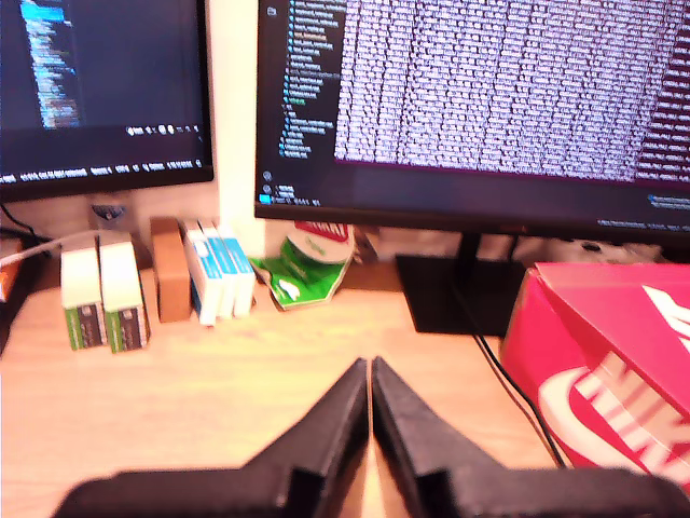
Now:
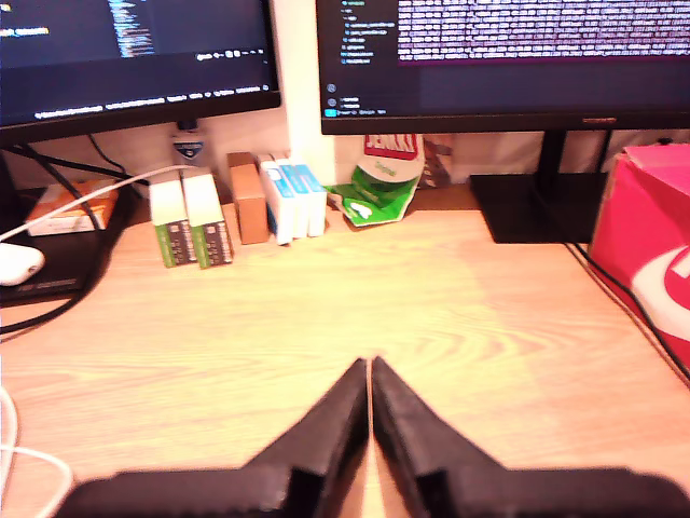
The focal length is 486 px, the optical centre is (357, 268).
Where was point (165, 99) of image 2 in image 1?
[88, 171]
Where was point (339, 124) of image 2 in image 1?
[272, 211]
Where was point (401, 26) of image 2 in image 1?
[339, 126]
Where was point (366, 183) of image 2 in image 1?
[294, 257]
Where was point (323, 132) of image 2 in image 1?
[256, 215]
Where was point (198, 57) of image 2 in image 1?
[129, 131]
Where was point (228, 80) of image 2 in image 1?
[158, 154]
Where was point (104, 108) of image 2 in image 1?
[17, 178]
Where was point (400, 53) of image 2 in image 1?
[337, 151]
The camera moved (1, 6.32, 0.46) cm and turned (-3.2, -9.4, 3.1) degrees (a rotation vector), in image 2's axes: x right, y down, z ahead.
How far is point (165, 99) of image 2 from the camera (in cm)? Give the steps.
Same point in image 1: (88, 171)
Lens distortion: small
Corrected for the turn = (88, 171) rotated by (3.2, 9.4, -3.1) degrees = (177, 162)
Disparity in y = 162 - 99 = 63 px
Pixels from centre = 162 - 268 = -106 px
Depth = (focal length * move down - pixels from centre * move ahead) / disparity = (486 * 6.32 - (-106) * 0.46) / 63 = (3071.52 - (-48.76)) / 63 = 3120.28 / 63 = 49.5 cm
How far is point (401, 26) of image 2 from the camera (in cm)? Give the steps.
Same point in image 1: (339, 126)
Lens distortion: small
Corrected for the turn = (339, 126) rotated by (3.2, 9.4, -3.1) degrees = (411, 94)
Disparity in y = 94 - 26 = 68 px
Pixels from centre = 94 - 268 = -174 px
Depth = (focal length * move down - pixels from centre * move ahead) / disparity = (486 * 6.32 - (-174) * 0.46) / 68 = (3071.52 - (-80.04)) / 68 = 3151.56 / 68 = 46.3 cm
